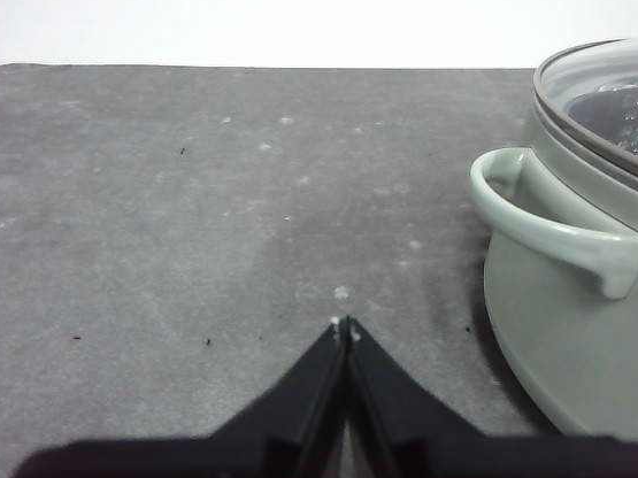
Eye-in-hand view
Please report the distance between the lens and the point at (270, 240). 38 centimetres
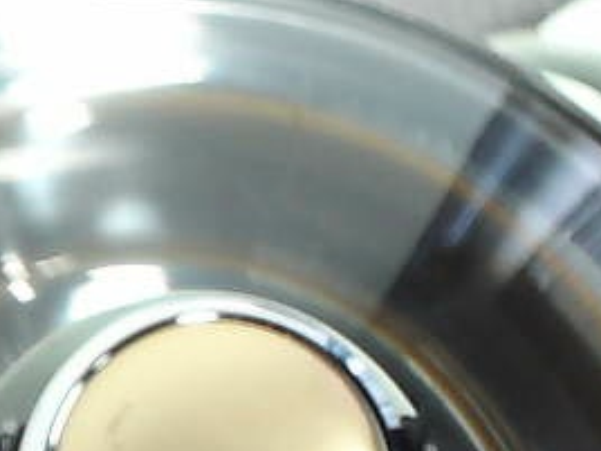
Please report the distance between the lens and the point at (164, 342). 11 centimetres
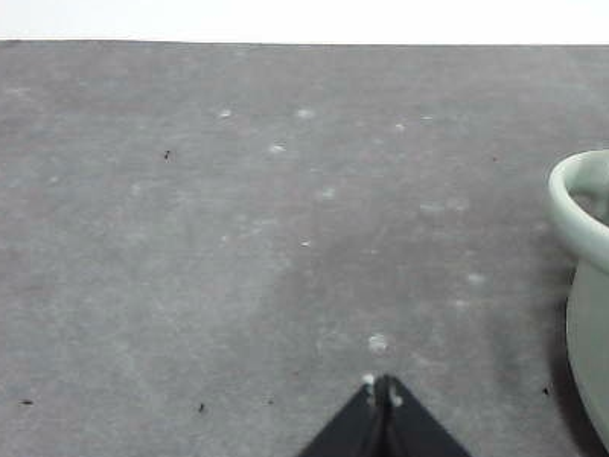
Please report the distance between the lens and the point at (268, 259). 39 centimetres
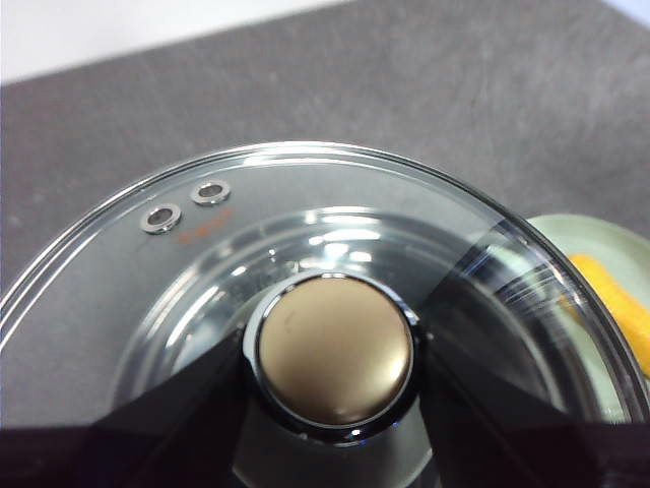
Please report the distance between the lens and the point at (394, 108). 58 centimetres
